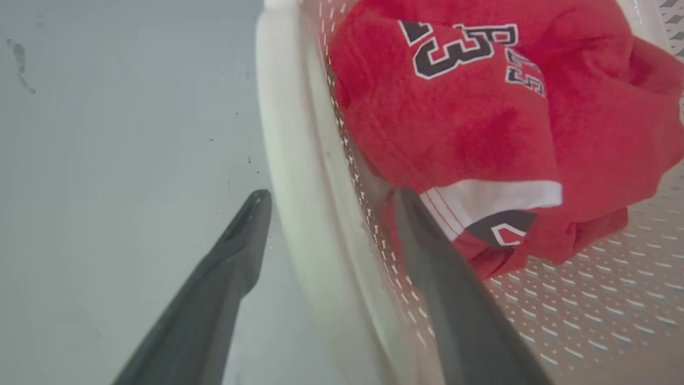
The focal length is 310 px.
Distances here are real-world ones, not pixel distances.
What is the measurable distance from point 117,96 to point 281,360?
0.842ft

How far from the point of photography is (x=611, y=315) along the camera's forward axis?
17.6cm

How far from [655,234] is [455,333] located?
25.8 centimetres

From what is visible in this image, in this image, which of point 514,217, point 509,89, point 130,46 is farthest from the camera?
point 130,46

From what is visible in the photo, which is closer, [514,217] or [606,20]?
[606,20]

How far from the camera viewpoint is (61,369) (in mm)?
273

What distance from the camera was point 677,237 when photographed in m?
0.210

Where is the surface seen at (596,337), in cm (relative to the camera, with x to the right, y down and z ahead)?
(13.8, 7.9, 16.7)

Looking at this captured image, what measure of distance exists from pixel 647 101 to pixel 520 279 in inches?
5.16

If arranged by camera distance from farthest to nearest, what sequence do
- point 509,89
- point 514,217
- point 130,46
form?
point 130,46
point 514,217
point 509,89

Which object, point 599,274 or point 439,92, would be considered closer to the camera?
point 439,92

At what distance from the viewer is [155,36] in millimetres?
233

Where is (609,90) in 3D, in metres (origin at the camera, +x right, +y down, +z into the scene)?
(0.129, -0.049, 0.144)

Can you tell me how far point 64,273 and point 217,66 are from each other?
0.722 ft

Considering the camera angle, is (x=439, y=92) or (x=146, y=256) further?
(x=146, y=256)

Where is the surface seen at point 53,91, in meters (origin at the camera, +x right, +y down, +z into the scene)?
(-0.233, -0.082, 0.240)

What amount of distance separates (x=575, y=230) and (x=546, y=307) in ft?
0.167

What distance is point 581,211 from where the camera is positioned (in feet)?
0.542

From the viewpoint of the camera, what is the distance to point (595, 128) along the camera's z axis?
15.0cm

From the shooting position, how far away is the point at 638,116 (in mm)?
145

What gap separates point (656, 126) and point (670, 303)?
0.103 metres

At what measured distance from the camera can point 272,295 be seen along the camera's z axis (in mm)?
265

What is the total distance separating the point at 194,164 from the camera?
0.248 meters
